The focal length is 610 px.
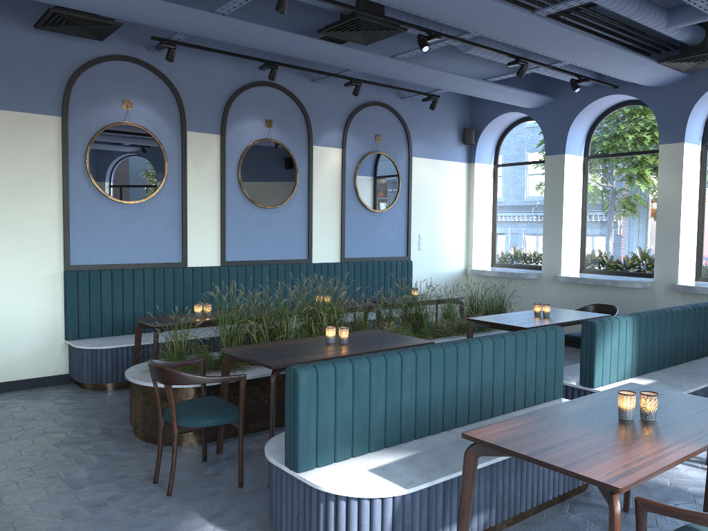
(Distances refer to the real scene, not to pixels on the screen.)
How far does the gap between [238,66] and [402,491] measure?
19.2ft

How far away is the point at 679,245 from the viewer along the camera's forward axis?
738 centimetres

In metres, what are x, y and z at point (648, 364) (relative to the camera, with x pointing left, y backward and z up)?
(-2.41, -5.02, -0.81)

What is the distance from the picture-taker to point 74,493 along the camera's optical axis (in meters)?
3.68

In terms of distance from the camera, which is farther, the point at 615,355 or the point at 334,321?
the point at 334,321

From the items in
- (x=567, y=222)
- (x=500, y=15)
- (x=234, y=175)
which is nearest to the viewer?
(x=500, y=15)

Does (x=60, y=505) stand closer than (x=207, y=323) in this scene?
Yes

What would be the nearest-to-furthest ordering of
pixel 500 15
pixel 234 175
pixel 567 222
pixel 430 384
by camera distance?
pixel 430 384
pixel 500 15
pixel 234 175
pixel 567 222

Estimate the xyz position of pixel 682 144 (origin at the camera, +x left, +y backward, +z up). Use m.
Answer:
(-3.92, -7.31, 1.44)

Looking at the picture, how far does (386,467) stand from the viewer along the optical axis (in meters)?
2.98

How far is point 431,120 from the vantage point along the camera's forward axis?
30.5 ft

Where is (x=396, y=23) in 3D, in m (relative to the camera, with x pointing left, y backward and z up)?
(-0.38, -5.52, 2.18)

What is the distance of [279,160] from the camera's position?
765 cm

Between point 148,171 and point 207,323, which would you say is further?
point 148,171

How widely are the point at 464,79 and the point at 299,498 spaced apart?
5878 mm

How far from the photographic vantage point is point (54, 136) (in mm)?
6048

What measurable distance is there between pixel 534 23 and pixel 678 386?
3252 millimetres

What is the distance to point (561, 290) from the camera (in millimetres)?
8646

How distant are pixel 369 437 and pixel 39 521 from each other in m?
1.86

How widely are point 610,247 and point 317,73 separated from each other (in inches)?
184

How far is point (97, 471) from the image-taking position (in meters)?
4.02

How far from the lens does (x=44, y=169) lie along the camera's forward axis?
6.00 metres

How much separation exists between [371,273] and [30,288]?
4.30 m
